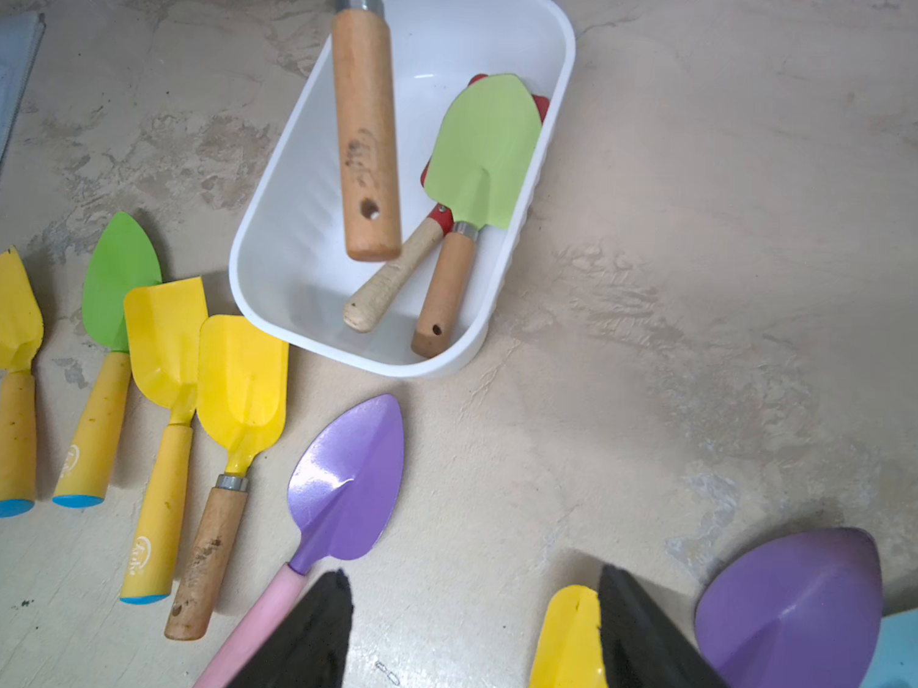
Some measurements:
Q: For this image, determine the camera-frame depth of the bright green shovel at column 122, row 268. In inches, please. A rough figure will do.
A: 13 inches
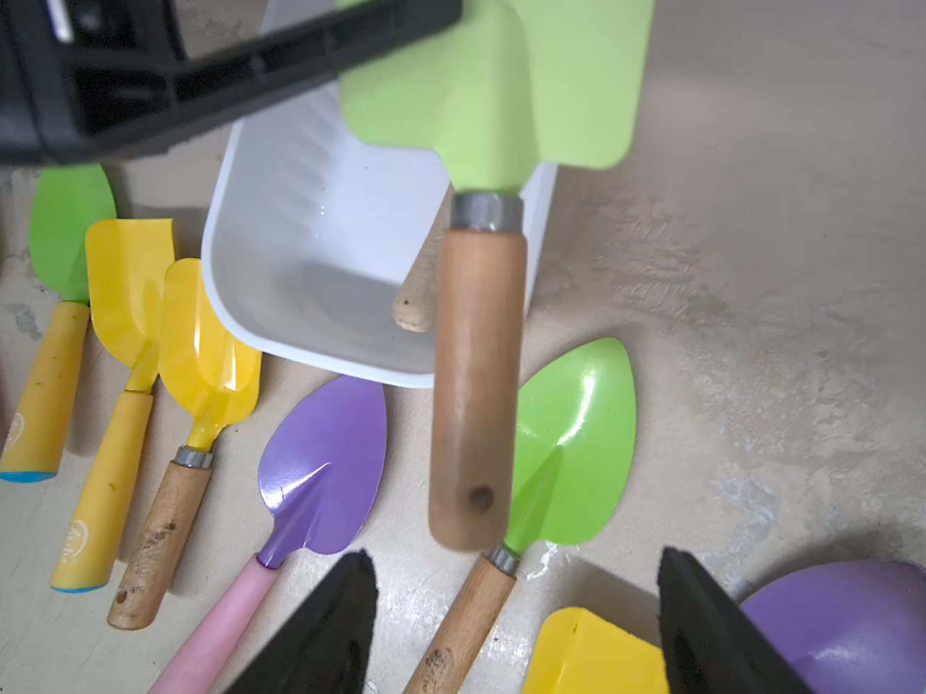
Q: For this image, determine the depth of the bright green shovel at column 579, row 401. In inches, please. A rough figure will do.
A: 10 inches
